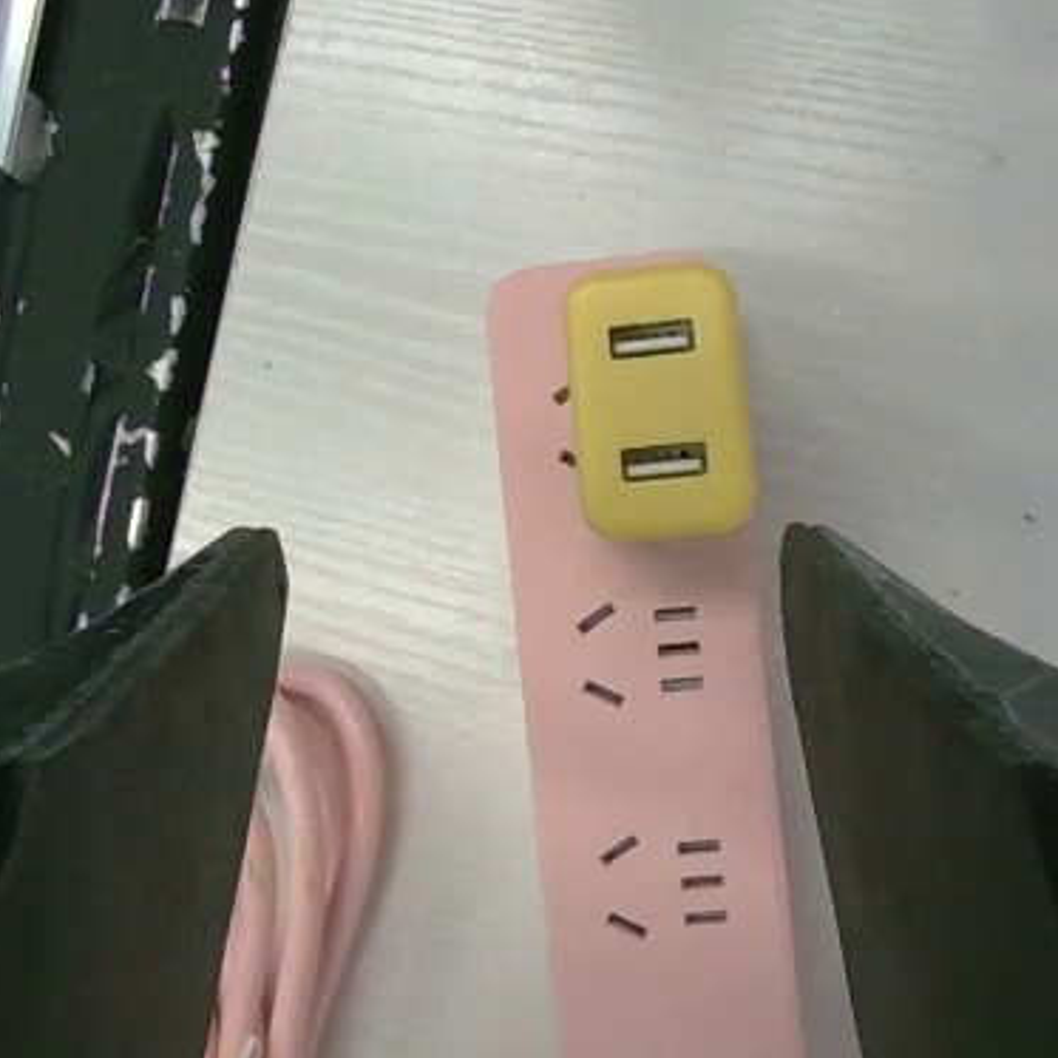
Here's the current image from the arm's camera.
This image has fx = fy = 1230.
How broad is the yellow plug at (648,319) in m?
Answer:
0.025
How much length does the yellow plug at (648,319) have in m?
Answer:
0.039
Can you measure the pink socket strip at (639,611) to the yellow plug at (648,319) in m?
Answer:
0.065
